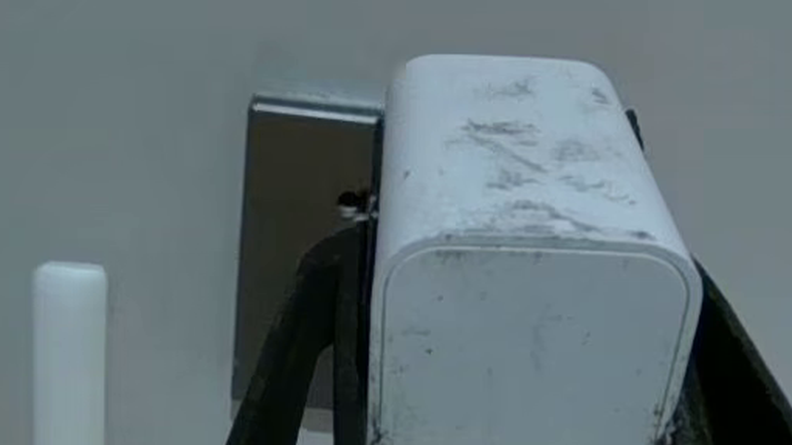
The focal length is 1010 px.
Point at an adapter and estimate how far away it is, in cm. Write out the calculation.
Pixel: (523, 399)
Edges: (368, 389), (678, 402)
Apparent span = √((678 − 368)² + (402 − 389)²) = 310 px
True span ≈ 2.9 cm
Depth = focal length × true span ÷ apparent span = 1010 × 2.9 ÷ 310 = 9.4 cm
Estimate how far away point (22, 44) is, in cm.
24.4
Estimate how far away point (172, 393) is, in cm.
28.7
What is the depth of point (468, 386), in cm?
9.3
